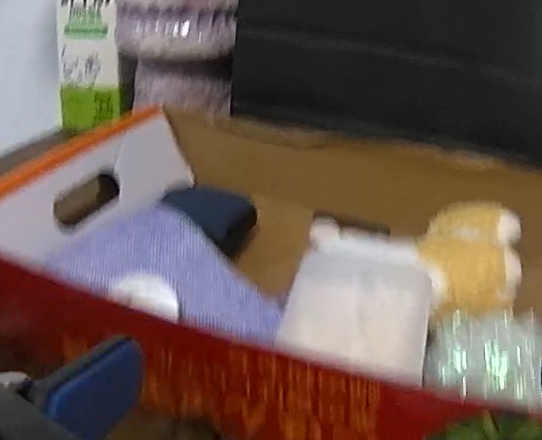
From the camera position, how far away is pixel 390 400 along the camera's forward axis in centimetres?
20.6

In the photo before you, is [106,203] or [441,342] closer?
[441,342]

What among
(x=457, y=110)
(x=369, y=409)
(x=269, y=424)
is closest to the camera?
(x=369, y=409)

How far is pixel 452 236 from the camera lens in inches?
12.57

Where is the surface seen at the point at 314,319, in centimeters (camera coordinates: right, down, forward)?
(1.8, 4.2, 25.9)

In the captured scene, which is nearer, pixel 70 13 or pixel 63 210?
pixel 63 210

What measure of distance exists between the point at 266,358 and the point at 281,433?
0.04 meters

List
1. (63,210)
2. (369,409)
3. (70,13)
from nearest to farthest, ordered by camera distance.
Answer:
(369,409) → (63,210) → (70,13)

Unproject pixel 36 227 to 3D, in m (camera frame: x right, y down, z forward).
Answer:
(-0.139, 0.005, 0.345)

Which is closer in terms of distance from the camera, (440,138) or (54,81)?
(440,138)

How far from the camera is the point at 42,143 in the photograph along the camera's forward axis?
0.59 metres

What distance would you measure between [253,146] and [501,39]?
19.5 cm

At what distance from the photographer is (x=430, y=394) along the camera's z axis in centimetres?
19.8

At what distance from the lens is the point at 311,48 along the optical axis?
0.47m

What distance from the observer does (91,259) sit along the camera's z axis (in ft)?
1.09

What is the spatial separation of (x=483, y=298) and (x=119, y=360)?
219mm

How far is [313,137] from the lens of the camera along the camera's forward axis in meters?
0.43

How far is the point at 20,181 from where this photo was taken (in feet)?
1.12

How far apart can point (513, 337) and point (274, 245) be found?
0.20 m

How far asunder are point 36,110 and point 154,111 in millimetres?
418

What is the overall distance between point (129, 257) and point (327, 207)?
165mm

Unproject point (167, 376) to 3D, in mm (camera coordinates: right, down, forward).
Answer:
(-44, 65, 250)

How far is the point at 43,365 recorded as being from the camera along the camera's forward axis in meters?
0.29
